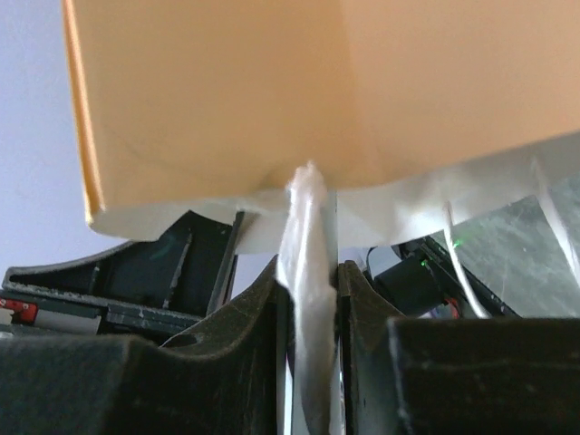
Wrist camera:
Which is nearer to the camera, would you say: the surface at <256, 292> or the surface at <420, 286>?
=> The surface at <256, 292> is closest.
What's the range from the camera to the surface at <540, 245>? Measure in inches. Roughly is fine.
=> Its depth is about 9 inches.
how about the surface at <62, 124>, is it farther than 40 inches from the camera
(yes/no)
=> No
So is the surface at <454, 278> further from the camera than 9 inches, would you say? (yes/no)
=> Yes
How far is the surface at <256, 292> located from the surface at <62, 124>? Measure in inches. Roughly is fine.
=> It comes to 19 inches.
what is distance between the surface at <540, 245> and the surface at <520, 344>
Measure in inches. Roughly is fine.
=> Straight line: 10 inches.
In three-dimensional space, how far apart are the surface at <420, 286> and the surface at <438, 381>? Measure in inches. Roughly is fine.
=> Around 16 inches.
